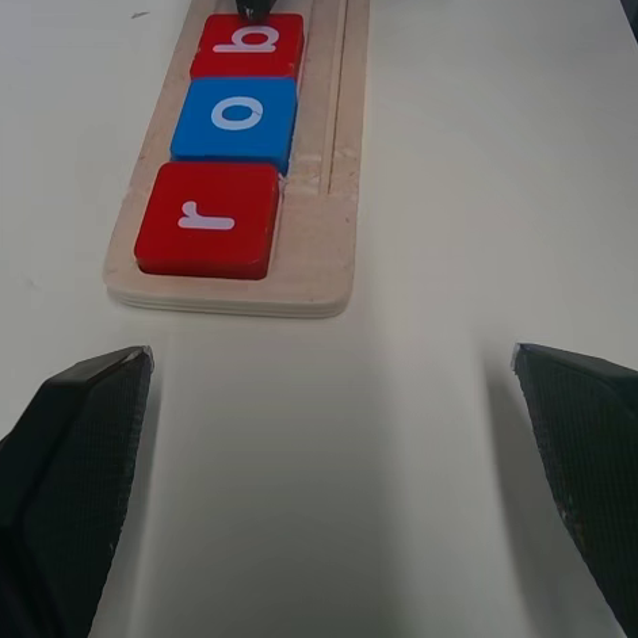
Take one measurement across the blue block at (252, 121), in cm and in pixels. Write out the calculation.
Actual span ≈ 3.1 cm
Opposite edges: (182, 113), (293, 126)
Apparent span = √((293 − 182)² + (126 − 113)²) = 112 px
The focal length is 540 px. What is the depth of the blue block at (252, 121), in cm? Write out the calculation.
Depth = focal length × actual span ÷ apparent span = 540 × 3.1 ÷ 112 = 14.9 cm
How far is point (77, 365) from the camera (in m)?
0.09
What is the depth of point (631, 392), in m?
0.07
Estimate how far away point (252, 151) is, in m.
0.14
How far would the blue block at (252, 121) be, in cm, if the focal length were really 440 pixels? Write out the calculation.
Depth = focal length × actual span ÷ apparent span = 440 × 3.1 ÷ 112 = 12.2 cm
